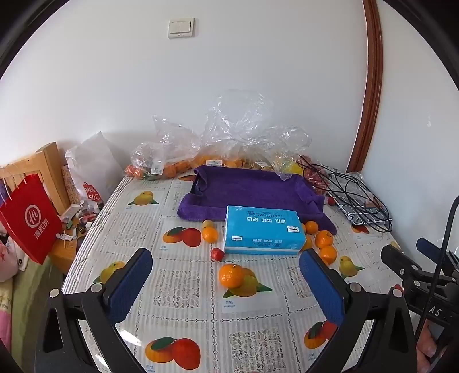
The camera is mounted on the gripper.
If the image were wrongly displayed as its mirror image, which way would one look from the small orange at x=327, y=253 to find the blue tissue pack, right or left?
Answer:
right
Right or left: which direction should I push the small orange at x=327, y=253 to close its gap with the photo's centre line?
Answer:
left
